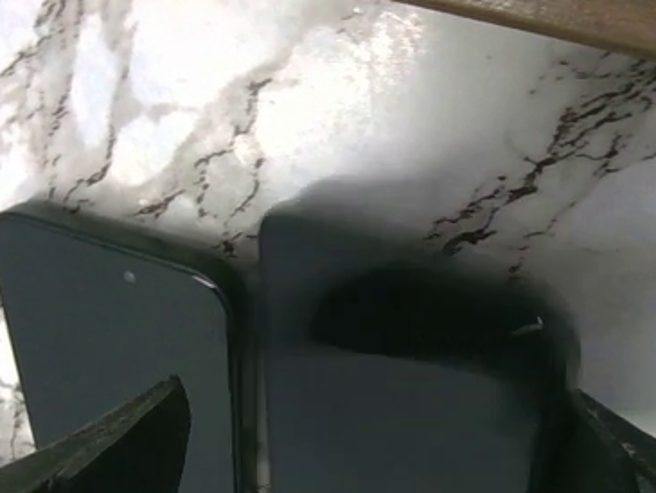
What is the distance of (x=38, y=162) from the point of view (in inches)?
7.00

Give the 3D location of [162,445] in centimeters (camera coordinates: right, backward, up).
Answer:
(-3.1, -13.4, -3.8)

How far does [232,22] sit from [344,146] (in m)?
0.03

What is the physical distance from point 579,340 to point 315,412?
0.06 metres

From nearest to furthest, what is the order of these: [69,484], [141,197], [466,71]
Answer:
1. [69,484]
2. [466,71]
3. [141,197]

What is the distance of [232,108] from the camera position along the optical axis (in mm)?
150

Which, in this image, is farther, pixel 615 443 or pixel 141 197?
pixel 141 197

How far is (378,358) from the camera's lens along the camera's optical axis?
0.15m

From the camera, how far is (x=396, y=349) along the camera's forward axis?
0.15m

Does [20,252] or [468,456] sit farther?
[20,252]

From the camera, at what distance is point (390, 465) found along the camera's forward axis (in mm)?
158

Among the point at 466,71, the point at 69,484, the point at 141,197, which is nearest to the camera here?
the point at 69,484

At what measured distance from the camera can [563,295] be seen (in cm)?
13.6

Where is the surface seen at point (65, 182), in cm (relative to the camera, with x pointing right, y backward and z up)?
(-6.2, -17.7, 1.5)

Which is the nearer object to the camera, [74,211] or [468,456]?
[468,456]

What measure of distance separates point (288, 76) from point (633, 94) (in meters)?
0.06

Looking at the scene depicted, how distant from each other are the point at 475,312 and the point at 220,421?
0.248 ft

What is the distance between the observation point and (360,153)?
142 millimetres

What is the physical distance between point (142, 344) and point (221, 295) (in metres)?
0.03

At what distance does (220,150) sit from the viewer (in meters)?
0.15

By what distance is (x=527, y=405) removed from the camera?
0.438 feet

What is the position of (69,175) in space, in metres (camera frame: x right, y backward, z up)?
(-0.061, -0.175, 0.016)

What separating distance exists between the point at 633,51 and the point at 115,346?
5.42 inches
